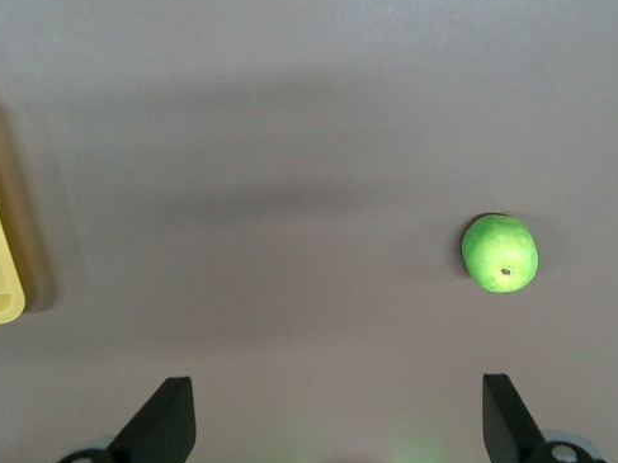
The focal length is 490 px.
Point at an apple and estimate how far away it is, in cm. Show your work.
Location: (499, 249)
Endpoints: (487, 214), (512, 291)
Apparent span = √((512 − 487)² + (291 − 214)²) = 81 px
Actual span ≈ 8.6 cm
Depth = focal length × actual span ÷ apparent span = 490 × 8.6 ÷ 81 = 52.0 cm
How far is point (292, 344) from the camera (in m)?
0.610
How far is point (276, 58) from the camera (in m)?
0.491
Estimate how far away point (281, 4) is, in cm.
47.3
